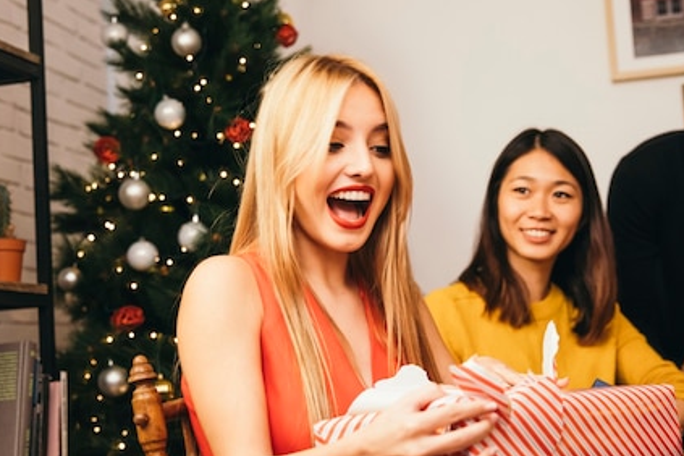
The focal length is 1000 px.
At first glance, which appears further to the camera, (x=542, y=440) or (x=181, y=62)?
(x=181, y=62)

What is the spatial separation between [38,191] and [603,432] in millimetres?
1804

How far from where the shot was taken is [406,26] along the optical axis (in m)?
3.66

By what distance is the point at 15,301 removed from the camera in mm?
2387

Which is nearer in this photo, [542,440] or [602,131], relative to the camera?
[542,440]

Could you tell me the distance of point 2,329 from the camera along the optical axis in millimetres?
3145

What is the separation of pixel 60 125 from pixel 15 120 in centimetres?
29

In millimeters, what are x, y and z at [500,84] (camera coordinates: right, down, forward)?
(564, -509, 3555)

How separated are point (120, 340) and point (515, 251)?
1.17 meters

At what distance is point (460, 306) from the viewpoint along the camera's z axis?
2.32m

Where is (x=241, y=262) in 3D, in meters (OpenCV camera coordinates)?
(-0.14, 0.05, 1.41)

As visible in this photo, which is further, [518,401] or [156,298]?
[156,298]

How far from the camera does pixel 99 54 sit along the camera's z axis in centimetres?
385

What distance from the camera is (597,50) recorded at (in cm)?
347

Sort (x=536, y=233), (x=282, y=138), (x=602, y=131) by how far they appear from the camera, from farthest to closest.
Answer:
(x=602, y=131) > (x=536, y=233) > (x=282, y=138)

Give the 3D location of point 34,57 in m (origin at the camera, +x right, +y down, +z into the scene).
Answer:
(-0.75, -0.42, 2.53)

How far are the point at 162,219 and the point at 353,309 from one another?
149 cm

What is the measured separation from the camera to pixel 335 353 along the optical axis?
1443 millimetres

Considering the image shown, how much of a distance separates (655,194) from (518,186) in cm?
68

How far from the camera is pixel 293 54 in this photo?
3.46 meters

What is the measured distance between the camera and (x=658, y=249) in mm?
2868

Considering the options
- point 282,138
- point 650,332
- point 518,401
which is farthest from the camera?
point 650,332

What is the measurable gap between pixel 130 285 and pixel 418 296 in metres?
1.42
